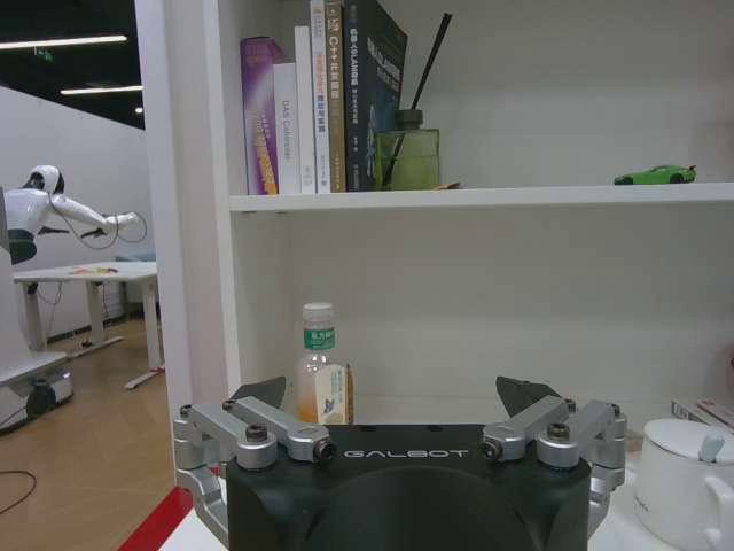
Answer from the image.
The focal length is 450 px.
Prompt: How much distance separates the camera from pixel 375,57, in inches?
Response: Pixel 375,57 appears at a camera distance of 24.0 in.

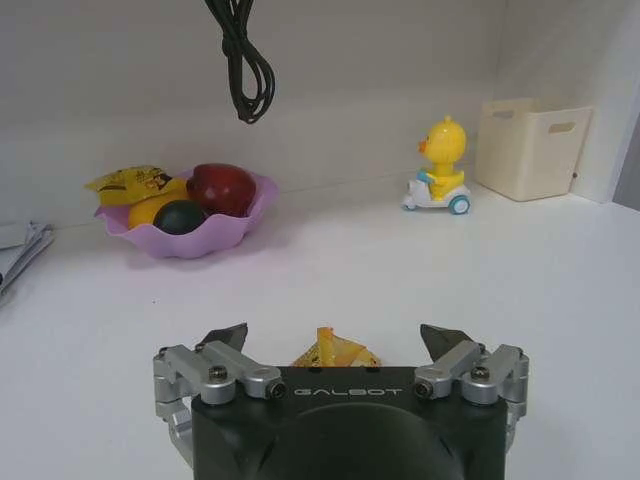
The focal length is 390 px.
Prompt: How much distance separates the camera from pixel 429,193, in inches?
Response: Pixel 429,193 appears at a camera distance of 20.5 in.

